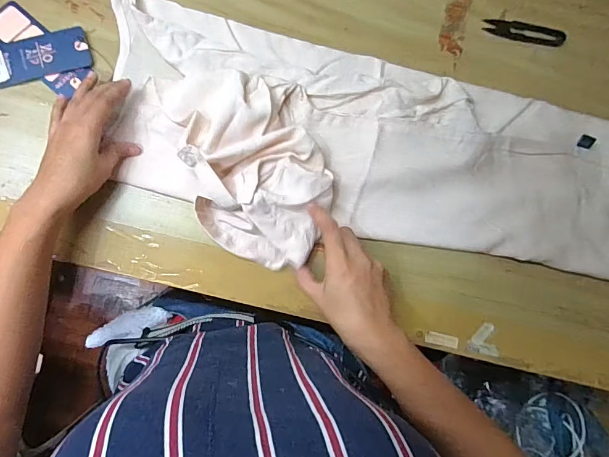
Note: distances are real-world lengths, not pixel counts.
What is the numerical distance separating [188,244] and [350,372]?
0.682 feet

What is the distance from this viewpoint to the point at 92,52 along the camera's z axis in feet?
1.276

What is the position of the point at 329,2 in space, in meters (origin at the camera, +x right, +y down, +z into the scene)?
(0.027, -0.263, 0.452)

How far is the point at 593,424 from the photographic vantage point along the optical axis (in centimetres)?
75.4

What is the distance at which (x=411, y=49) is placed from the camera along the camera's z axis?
1.542 feet

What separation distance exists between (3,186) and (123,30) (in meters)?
0.205

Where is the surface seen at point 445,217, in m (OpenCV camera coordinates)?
(0.154, -0.013, 0.451)

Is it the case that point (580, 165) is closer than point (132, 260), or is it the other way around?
point (132, 260)

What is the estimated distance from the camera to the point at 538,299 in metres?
0.470

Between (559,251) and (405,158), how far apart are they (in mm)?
205

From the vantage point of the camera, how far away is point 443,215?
451mm

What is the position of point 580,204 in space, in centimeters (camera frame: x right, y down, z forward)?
(31.5, -2.9, 48.7)

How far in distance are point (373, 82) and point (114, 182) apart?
0.289 metres

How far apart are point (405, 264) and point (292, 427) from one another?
258mm

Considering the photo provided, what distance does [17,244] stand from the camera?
30.0 cm

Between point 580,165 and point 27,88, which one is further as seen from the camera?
point 580,165

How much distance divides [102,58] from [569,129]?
0.535 meters

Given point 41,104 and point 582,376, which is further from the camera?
point 582,376

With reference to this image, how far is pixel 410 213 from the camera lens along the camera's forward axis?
1.457ft

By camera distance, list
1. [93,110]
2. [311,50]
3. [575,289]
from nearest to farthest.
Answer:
[93,110] < [311,50] < [575,289]

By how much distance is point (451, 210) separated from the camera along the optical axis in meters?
0.452

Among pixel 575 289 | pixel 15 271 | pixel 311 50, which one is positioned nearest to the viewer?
pixel 15 271

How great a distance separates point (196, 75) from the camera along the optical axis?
0.388m
